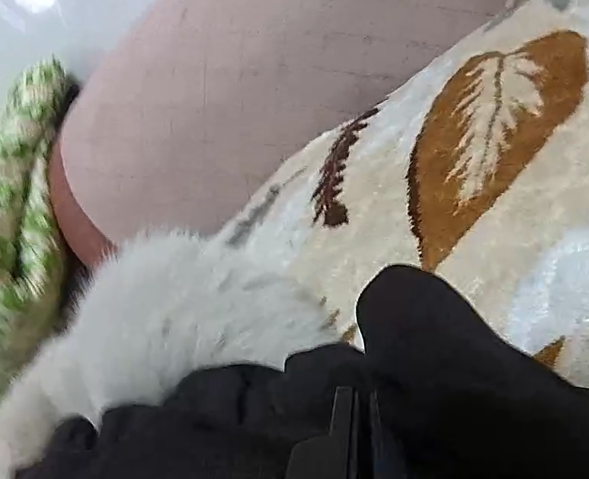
Judge whether the surface at (x=464, y=252) lies more than 360 millimeters away from the camera. (Y/N)
N
what is distance of the surface at (x=211, y=208) to the camera
approximately 454 millimeters
Compared to the surface at (x=568, y=337), how much farther from the lens is the surface at (x=14, y=351)?
approximately 435 millimeters
